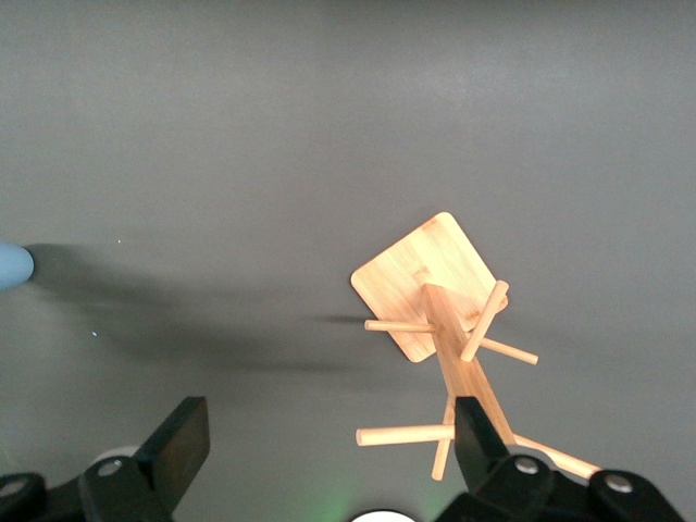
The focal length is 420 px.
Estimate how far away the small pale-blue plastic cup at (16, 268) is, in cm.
57.5
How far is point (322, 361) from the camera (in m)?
0.613
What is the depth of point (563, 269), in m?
0.566
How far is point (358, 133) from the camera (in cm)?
53.6
